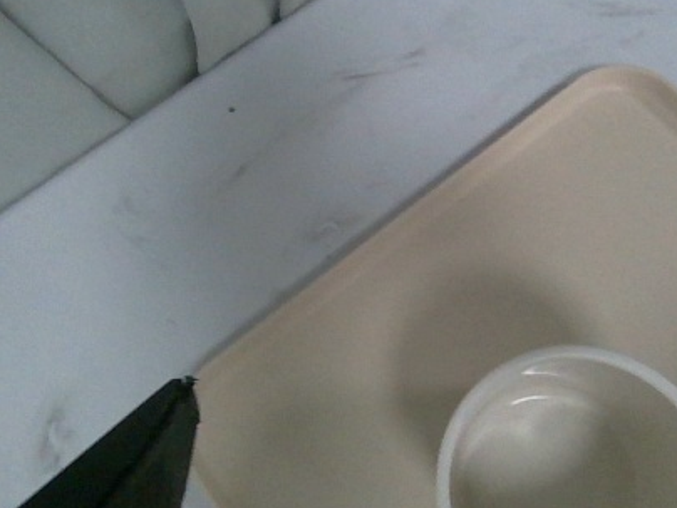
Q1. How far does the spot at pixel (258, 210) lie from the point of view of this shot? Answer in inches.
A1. 14.0 inches

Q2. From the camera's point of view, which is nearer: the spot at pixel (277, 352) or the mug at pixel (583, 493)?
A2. the mug at pixel (583, 493)

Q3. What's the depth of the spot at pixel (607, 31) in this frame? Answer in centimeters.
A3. 35.7 centimeters

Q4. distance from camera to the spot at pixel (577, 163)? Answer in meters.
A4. 0.334 meters

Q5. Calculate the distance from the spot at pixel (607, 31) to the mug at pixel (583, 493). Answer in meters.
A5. 0.242 meters

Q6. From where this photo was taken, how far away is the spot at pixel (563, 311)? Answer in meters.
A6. 0.311 meters

